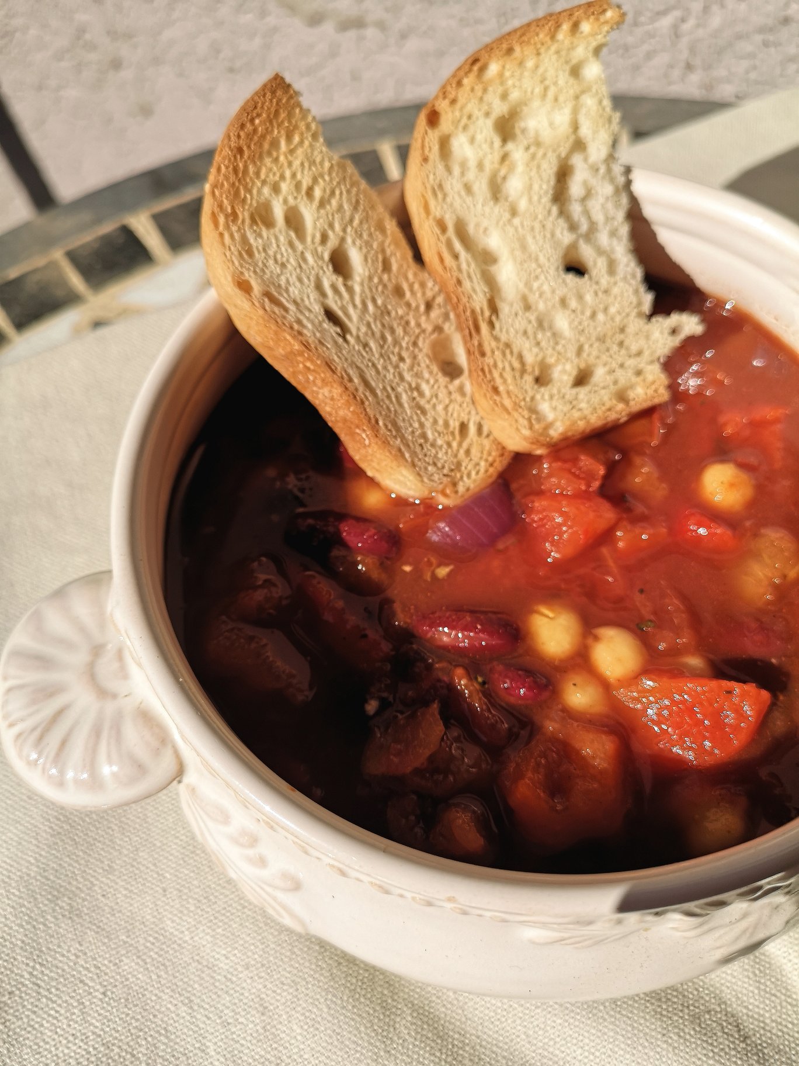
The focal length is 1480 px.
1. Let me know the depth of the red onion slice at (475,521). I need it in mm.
313 mm
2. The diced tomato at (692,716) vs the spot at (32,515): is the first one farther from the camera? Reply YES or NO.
NO
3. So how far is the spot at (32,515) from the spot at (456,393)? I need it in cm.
10.9 cm
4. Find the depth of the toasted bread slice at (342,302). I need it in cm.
31.4 cm
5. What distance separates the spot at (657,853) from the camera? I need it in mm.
275 mm
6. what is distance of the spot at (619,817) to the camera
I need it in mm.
278 mm
